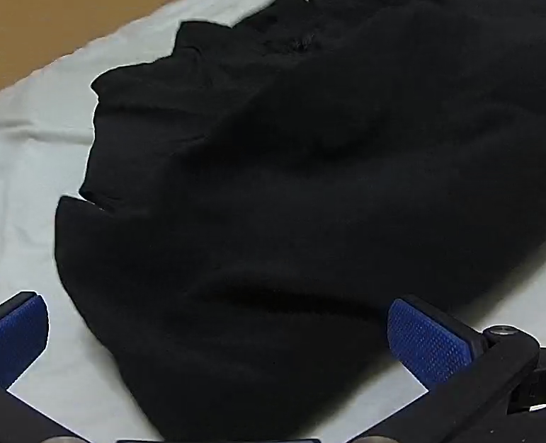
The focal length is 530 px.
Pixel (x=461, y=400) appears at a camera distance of 0.076 metres.
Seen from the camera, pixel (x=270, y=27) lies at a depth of 0.597 metres.
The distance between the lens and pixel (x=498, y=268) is 0.212 metres.
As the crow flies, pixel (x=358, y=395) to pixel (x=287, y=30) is 0.472 metres.
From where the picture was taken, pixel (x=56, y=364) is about 0.264 metres away.
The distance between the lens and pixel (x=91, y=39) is 1.029 metres.
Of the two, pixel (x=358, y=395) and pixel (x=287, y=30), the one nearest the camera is pixel (x=358, y=395).
